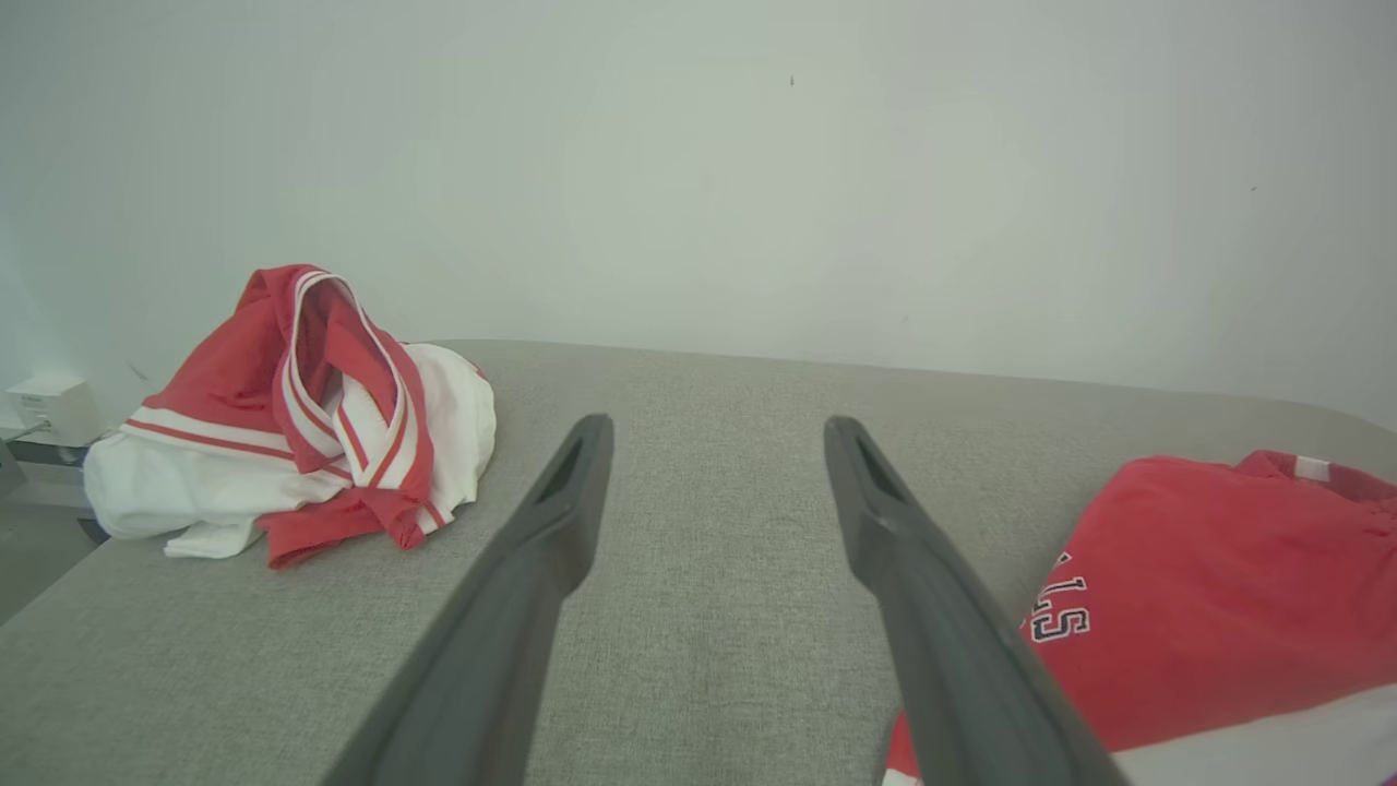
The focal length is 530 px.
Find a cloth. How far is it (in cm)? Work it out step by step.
Pixel: (308, 418)
Endpoints: (190, 355), (378, 530)
Apparent size = √((378 − 190)² + (530 − 355)²) = 257 px
Real size ≈ 12.9 cm
Distance = focal length × real size ÷ apparent size = 530 × 12.9 ÷ 257 = 26.6 cm
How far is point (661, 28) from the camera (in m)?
0.530
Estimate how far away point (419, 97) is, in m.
0.559
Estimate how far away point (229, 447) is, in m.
0.251
